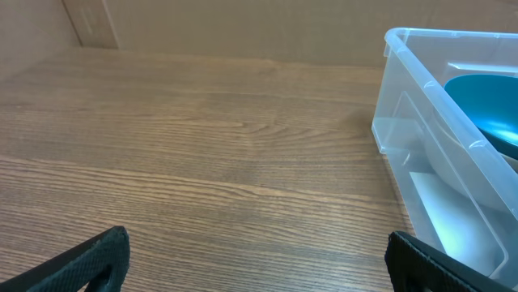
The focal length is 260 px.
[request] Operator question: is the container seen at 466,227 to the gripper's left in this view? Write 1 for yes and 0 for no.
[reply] 0
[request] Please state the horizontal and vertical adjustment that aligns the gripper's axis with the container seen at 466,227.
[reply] right 210 mm and down 117 mm
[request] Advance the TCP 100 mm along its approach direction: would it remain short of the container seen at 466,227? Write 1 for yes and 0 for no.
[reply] 1
